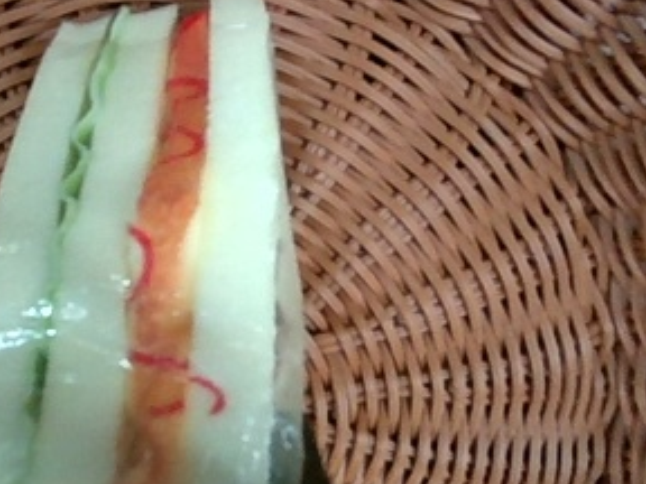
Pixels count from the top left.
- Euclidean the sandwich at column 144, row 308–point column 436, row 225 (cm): 8.8
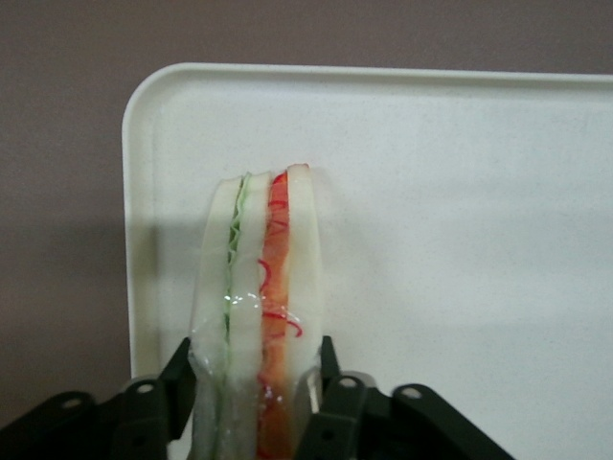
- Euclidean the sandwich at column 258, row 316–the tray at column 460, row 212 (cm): 12.4
